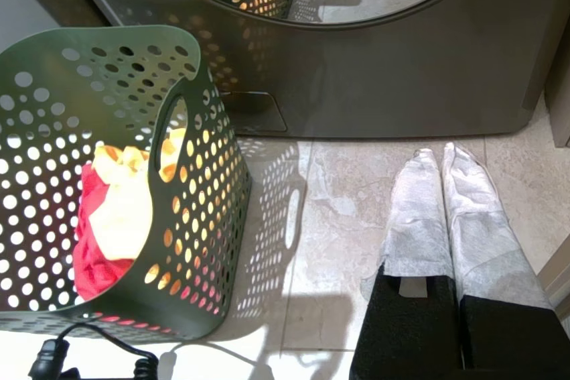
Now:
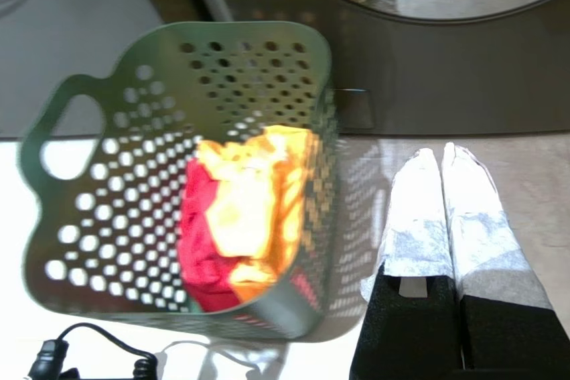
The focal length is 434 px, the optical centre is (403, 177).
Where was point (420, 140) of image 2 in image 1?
[337, 143]
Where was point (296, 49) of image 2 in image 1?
[179, 52]
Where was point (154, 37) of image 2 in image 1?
[29, 44]
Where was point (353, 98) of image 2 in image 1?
[261, 103]
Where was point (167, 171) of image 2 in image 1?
[60, 178]
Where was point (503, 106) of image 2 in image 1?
[411, 110]
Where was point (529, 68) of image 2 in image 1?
[426, 74]
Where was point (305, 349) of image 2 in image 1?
[201, 352]
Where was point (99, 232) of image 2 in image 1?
out of view
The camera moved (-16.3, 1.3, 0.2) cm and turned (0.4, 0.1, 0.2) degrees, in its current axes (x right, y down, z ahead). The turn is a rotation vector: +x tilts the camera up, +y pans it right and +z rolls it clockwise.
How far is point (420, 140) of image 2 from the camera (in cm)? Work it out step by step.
In image 1: (337, 143)
Lens distortion: small
With the camera's turn undone = (337, 143) rotated by (-0.4, -0.1, -0.2) degrees = (336, 146)
Shift in x = 336 − 420 = -84 px
Pixels from centre = 336 − 403 = -67 px
Depth = (focal length × move right − pixels from centre × move ahead) / shift = (434 × (-16.3) − (-67) × 0.2) / (-84) = (-7074.2 − (-13.4)) / (-84) = -7060.8 / (-84) = 84.1 cm
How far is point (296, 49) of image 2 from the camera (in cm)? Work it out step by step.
In image 1: (179, 52)
Lens distortion: small
With the camera's turn undone = (179, 52) rotated by (-0.4, -0.1, -0.2) degrees = (178, 56)
Shift in x = 178 − 296 = -118 px
Pixels from centre = 178 − 403 = -225 px
Depth = (focal length × move right − pixels from centre × move ahead) / shift = (434 × (-16.3) − (-225) × 0.2) / (-118) = (-7074.2 − (-45)) / (-118) = -7029.2 / (-118) = 59.6 cm
